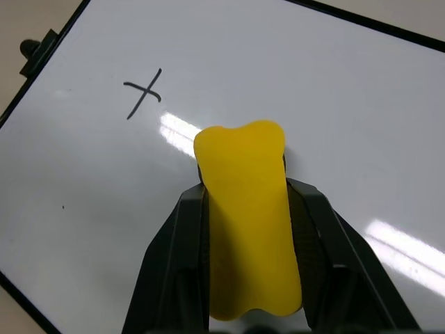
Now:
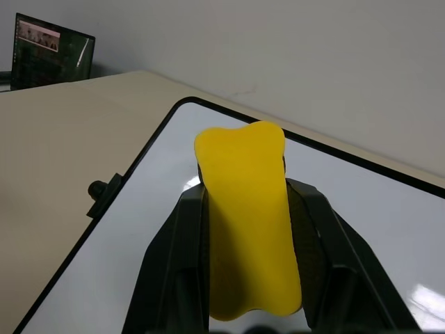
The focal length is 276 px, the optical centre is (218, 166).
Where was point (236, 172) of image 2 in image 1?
moved
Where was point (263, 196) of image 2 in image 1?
moved
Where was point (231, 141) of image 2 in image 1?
moved
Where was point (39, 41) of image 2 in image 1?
out of view
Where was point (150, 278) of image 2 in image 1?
on the gripper
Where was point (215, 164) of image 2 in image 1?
moved
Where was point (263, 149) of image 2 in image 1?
moved
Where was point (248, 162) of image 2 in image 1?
moved
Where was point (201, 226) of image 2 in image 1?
on the gripper
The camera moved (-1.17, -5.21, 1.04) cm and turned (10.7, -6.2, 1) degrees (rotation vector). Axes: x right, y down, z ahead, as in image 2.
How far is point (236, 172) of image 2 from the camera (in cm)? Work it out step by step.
Match in image 1: it moved, so can't triangulate
Estimated depth ≈ 9.8 cm
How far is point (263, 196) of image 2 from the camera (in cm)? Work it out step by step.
Match in image 1: it moved, so can't triangulate
Estimated depth ≈ 9.4 cm
